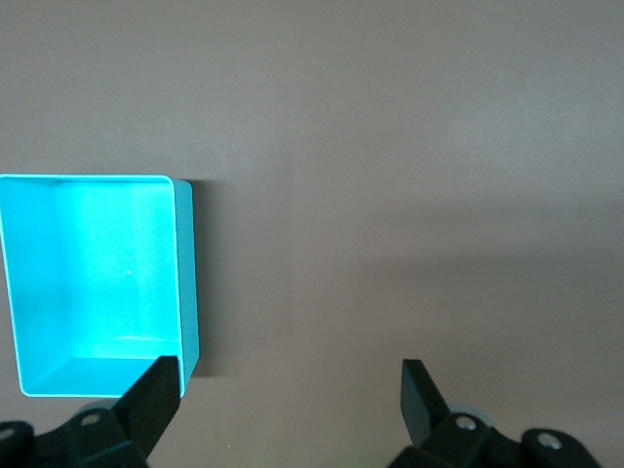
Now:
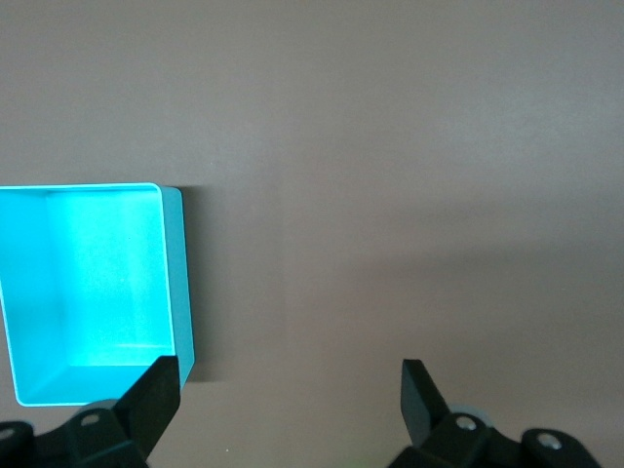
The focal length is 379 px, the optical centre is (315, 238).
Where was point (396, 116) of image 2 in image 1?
[410, 116]
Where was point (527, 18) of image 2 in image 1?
[546, 21]
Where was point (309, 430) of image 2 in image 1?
[312, 428]
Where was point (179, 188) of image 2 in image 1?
[190, 182]
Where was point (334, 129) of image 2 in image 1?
[348, 127]
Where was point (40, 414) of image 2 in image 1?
[43, 407]
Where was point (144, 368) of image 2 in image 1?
[148, 363]
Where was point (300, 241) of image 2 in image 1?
[310, 238]
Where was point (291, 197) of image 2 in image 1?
[302, 194]
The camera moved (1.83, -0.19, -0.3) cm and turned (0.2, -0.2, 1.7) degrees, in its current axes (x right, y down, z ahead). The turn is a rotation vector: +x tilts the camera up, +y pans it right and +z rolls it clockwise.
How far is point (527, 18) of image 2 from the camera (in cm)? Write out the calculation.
Match in image 1: (546, 21)
Lens distortion: small
With the camera's turn undone = (546, 21) rotated by (-0.2, 0.2, -1.7) degrees = (541, 16)
Parallax in x = 541 - 527 = 14 px
Pixels from centre = 541 - 315 = 226 px
Depth = (focal length * move right - pixels from centre * move ahead) / parallax = (379 * 1.83 - 226 * (-0.3)) / 14 = (693.57 - (-67.8)) / 14 = 761.37 / 14 = 54.4 cm
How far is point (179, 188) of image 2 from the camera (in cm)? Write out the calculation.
Match in image 1: (190, 182)
Lens distortion: small
With the camera's turn undone = (190, 182) rotated by (-0.2, 0.2, -1.7) degrees = (190, 187)
Parallax in x = 190 - 179 = 11 px
Pixels from centre = 190 - 315 = -125 px
Depth = (focal length * move right - pixels from centre * move ahead) / parallax = (379 * 1.83 - (-125) * (-0.3)) / 11 = (693.57 - 37.5) / 11 = 656.07 / 11 = 59.6 cm
